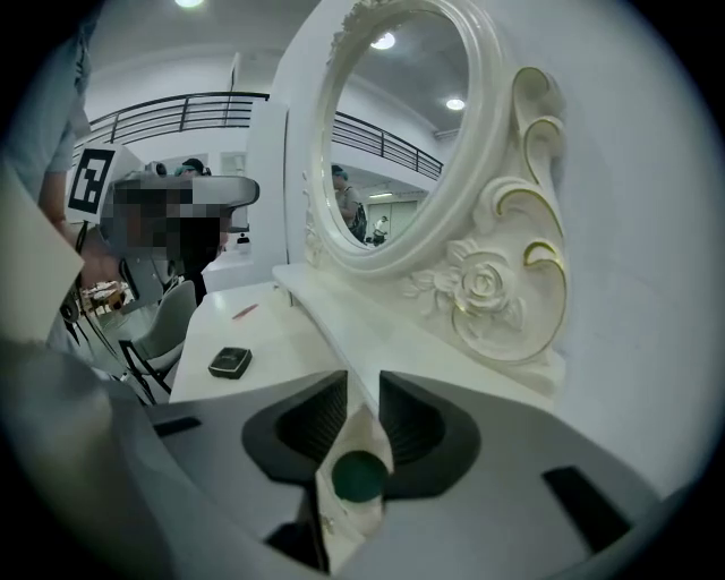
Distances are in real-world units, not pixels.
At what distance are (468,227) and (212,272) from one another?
4.203 ft

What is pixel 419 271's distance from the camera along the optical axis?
22.7 cm

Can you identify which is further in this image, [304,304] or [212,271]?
[212,271]

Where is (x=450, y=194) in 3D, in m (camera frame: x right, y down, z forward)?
(0.094, -0.097, 0.156)

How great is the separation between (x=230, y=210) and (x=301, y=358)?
0.269m

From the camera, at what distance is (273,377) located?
0.814ft

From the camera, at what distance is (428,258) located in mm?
207

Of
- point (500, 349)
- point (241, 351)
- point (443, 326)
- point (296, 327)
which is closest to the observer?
point (500, 349)

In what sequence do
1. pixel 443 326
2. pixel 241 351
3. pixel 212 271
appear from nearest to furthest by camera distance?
pixel 443 326
pixel 241 351
pixel 212 271

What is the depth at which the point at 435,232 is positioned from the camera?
7.21 inches

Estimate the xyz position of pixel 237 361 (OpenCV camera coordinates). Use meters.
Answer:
(-0.213, 0.130, 0.244)

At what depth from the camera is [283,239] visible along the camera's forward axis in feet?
3.636

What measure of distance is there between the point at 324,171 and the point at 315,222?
15.8 cm

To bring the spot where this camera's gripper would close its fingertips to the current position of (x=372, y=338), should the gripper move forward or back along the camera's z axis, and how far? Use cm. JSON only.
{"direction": "forward", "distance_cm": 12.0}

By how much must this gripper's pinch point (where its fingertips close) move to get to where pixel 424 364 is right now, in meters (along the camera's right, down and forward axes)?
(0.080, 0.037, 0.074)

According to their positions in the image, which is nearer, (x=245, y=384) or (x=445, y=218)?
(x=445, y=218)

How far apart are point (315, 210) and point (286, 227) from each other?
78.4 cm

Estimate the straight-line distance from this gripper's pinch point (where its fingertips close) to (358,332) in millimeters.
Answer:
133

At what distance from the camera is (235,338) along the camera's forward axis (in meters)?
0.327

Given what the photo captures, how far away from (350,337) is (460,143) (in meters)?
0.264

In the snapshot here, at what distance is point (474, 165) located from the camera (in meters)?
0.130

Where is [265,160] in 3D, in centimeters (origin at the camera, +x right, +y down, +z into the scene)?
(-61.9, -82.0, 88.0)

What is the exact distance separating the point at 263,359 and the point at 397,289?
0.906 feet

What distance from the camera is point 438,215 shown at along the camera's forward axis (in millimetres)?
173

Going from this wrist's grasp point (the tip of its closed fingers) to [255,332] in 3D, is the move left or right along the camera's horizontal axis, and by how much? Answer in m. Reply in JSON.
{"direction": "left", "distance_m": 0.239}

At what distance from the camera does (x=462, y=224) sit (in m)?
0.162

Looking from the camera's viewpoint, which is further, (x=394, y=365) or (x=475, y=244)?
(x=394, y=365)
